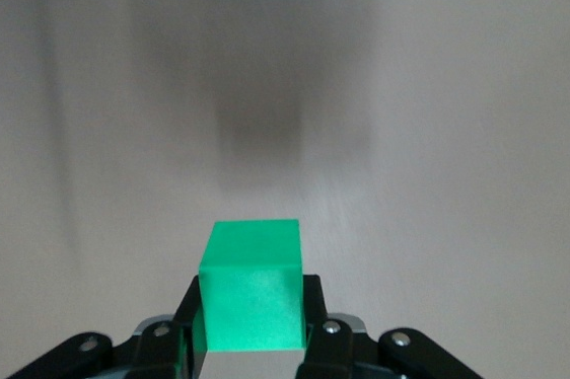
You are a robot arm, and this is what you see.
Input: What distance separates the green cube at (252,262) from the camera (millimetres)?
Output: 131 mm
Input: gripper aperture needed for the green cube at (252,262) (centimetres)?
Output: 3.4 cm
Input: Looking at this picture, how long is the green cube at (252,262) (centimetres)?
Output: 4.7 cm
